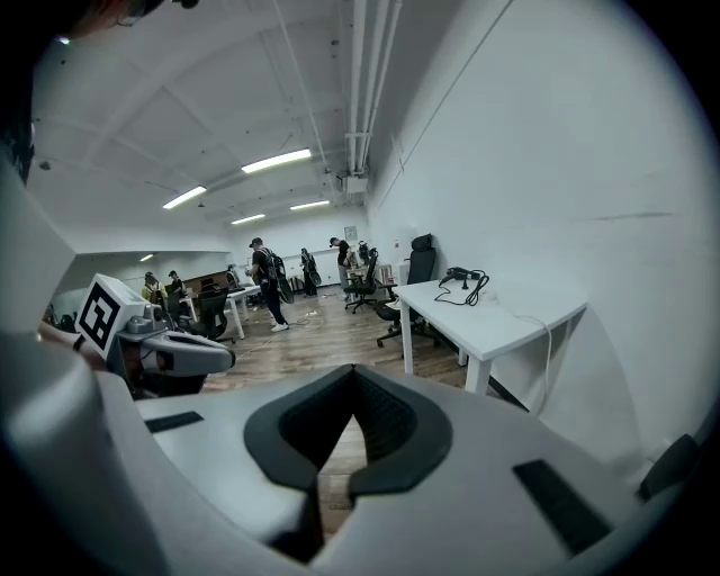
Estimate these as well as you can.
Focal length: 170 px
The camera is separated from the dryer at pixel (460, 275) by 4 ft.
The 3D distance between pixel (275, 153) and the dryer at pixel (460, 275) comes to 14 ft.
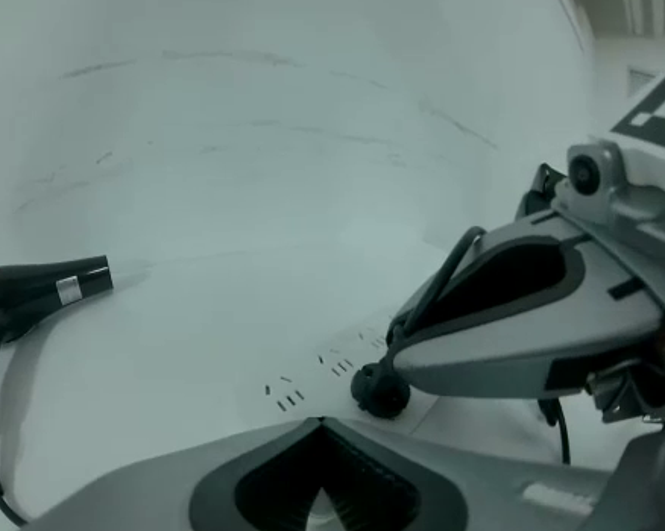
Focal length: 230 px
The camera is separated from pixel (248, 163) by 1 ft.
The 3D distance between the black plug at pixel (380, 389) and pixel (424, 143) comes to 2 ft.
